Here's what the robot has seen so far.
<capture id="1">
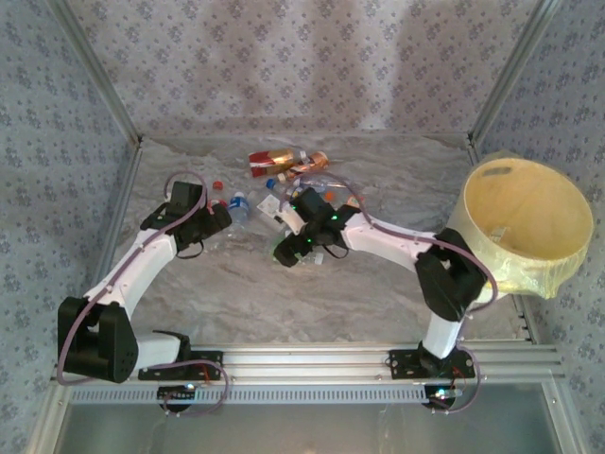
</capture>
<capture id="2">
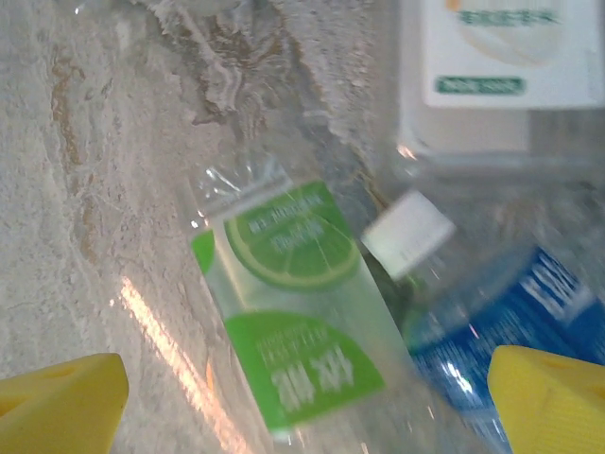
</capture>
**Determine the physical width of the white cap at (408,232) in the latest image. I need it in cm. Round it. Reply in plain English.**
Somewhere near 3 cm.

